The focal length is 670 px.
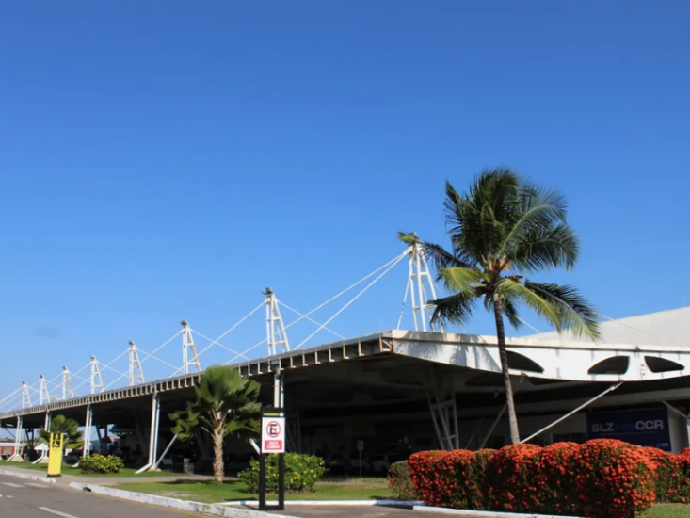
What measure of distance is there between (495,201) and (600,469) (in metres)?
11.7

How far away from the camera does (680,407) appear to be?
120 feet

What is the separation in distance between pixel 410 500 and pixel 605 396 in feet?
68.8

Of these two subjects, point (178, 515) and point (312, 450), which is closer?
point (178, 515)

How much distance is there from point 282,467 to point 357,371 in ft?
53.2

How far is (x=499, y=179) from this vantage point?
22926 mm

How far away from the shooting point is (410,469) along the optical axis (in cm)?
1865

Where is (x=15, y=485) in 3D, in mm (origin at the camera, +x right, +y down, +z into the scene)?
(-15862, 10910, 32703)

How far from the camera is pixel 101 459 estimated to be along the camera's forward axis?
4373cm

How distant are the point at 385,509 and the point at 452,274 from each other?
7576 mm

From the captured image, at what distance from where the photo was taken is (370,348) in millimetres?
27233

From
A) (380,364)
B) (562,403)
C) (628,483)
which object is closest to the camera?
(628,483)

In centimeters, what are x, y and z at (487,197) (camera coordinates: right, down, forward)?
(489, -212, 2294)

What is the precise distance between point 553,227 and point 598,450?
11.4 meters

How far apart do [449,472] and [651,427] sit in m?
24.7

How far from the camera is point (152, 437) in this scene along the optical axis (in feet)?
151

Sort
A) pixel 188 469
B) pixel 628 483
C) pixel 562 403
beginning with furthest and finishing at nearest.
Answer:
pixel 188 469, pixel 562 403, pixel 628 483

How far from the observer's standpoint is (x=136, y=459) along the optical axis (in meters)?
73.8

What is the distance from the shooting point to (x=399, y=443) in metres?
55.1

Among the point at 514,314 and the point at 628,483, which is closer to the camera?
the point at 628,483

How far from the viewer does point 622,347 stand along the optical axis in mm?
31907

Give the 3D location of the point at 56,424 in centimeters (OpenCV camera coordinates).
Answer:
(-2579, 1481, 6073)

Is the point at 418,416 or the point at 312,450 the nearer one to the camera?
the point at 418,416
